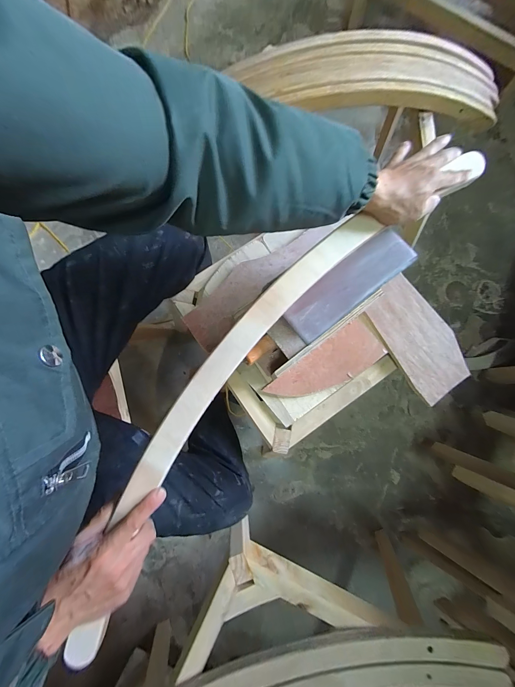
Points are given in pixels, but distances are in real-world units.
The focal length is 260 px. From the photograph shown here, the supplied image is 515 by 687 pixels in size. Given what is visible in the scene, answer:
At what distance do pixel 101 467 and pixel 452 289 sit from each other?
4.190 ft

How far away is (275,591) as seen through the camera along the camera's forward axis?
477 millimetres

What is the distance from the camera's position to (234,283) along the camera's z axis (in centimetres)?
57.8

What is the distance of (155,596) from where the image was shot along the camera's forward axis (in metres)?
0.856

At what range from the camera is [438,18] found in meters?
1.067

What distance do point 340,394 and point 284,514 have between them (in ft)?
1.805

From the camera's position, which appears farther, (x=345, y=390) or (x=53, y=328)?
(x=345, y=390)

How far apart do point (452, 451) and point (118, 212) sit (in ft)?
3.316

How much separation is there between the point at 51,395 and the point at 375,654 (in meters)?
0.684

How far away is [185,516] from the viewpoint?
43.9 centimetres

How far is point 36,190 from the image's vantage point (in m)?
0.176

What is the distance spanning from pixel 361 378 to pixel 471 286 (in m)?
0.847

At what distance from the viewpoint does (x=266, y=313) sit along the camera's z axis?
0.349m

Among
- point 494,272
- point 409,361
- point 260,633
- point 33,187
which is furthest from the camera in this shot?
point 494,272

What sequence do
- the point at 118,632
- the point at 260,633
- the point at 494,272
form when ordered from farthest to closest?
the point at 494,272 → the point at 118,632 → the point at 260,633

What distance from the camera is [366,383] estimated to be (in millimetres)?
555

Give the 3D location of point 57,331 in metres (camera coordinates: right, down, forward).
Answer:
(-0.135, -0.008, 0.180)

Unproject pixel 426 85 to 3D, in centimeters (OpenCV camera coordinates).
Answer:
(43.3, -65.3, 66.0)

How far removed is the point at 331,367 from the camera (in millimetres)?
538

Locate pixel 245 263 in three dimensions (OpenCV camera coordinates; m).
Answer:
(-0.023, -0.179, 0.586)

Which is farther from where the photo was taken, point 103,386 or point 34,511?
point 103,386

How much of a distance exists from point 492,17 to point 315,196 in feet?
5.253

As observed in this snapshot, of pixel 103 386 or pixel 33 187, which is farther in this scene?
pixel 103 386
